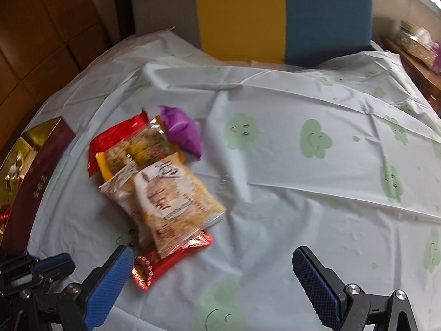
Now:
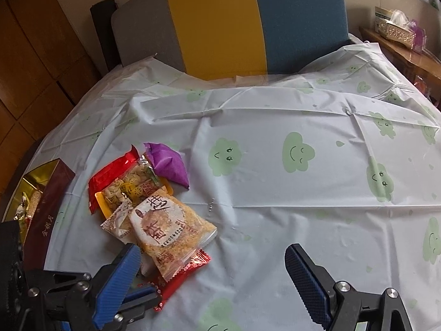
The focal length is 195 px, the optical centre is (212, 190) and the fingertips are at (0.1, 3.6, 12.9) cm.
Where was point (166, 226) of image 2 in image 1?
[172, 197]
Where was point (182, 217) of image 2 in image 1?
[192, 190]
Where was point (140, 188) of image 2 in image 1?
[148, 151]
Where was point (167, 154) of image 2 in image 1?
[183, 118]
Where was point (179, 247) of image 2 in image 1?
[183, 223]
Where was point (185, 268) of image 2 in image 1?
[184, 247]
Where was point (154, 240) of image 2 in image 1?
[157, 210]
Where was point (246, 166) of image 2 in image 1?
[263, 144]
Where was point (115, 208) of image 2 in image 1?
[117, 170]
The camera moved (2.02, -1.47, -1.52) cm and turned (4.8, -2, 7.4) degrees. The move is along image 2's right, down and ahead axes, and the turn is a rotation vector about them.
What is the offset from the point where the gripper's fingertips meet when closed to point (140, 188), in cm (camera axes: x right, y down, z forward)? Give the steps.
Match in image 1: (148, 151)
Lens distortion: small
Without the rotation = (148, 151) rotated by (-4.8, 2, -7.4) degrees = (153, 176)
Disparity in x = 153 − 140 = 13 px
Pixels from centre = 153 − 212 = -59 px
Depth = (focal length × move right − pixels from centre × move ahead) ÷ disparity = (195 × 2.02 − (-59) × (-1.52)) ÷ 13 = (393.9 − 89.68) ÷ 13 = 304.22 ÷ 13 = 23.4 cm
Right of the camera ≈ -9.1 cm
Down from the camera ≈ -0.2 cm
Offset = (right, down, depth) − fingertips = (-9.1, -0.2, 23.4) − (0.1, 3.6, 12.9) = (-9.2, -3.8, 10.5) cm
Between the fingers? no
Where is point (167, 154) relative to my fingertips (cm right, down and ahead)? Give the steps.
Match in image 1: (183, 118)
Lens distortion: small
Without the rotation = (183, 118) rotated by (-4.8, 2, -7.4) degrees = (183, 140)
Disparity in x = 183 − 167 = 16 px
Pixels from centre = 183 − 212 = -29 px
Depth = (focal length × move right − pixels from centre × move ahead) ÷ disparity = (195 × 2.02 − (-29) × (-1.52)) ÷ 16 = (393.9 − 44.08) ÷ 16 = 349.82 ÷ 16 = 21.9 cm
Right of the camera ≈ -5.2 cm
Down from the camera ≈ -4.1 cm
Offset = (right, down, depth) − fingertips = (-5.2, -4.1, 21.9) − (0.1, 3.6, 12.9) = (-5.3, -7.7, 9.0) cm
Between the fingers? no
